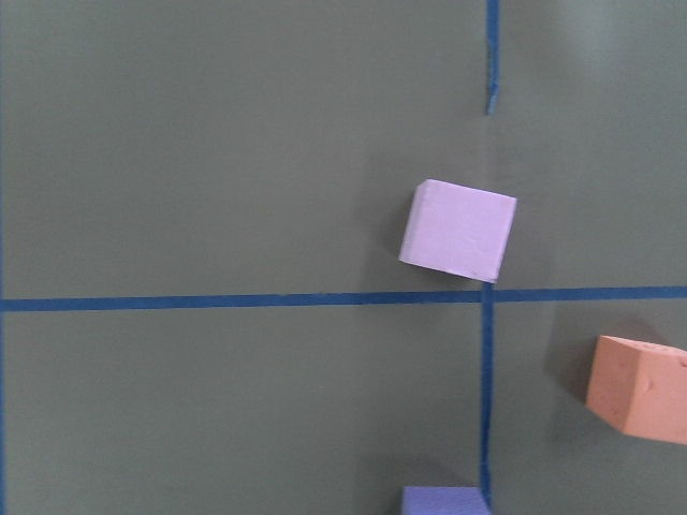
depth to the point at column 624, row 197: 16 inches
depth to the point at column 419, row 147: 16 inches
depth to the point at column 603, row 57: 16 inches
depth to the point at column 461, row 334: 16 inches
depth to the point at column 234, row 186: 16 inches
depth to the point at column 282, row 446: 16 inches
